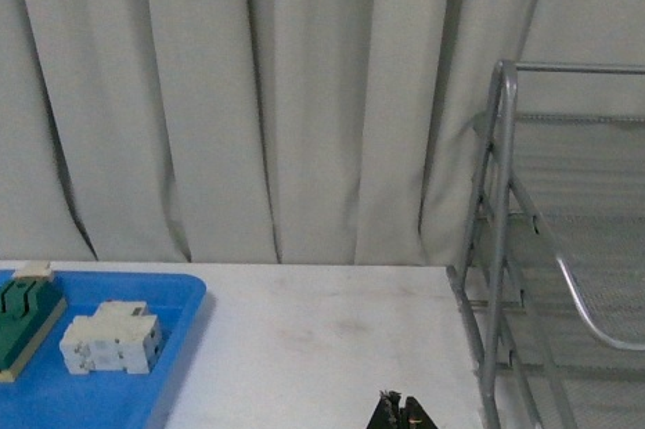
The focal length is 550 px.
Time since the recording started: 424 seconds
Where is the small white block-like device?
It is in the blue tray, next to the green object.
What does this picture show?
A white tabletop in front of a pale curtain holds a blue tray with a couple of objects on the left and a metal wire rack on the right, with dark gripper tips at the bottom edge.
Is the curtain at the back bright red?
No, it's light grey.
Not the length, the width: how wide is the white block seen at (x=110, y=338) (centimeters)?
8.7
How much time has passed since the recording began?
424 seconds have passed since the recording began.
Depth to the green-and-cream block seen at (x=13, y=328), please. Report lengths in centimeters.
52.4
